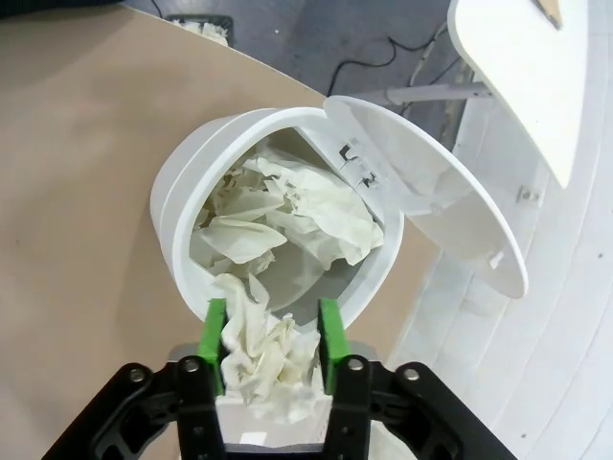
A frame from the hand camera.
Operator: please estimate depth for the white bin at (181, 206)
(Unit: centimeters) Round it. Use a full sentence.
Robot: The picture puts the white bin at (181, 206) at a depth of 15 centimetres.
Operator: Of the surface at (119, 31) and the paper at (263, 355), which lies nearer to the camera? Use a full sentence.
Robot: The surface at (119, 31) and the paper at (263, 355) differ in depth, and the closer of them is the paper at (263, 355).
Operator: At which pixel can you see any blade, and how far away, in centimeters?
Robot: No blade in view, so I can't say.
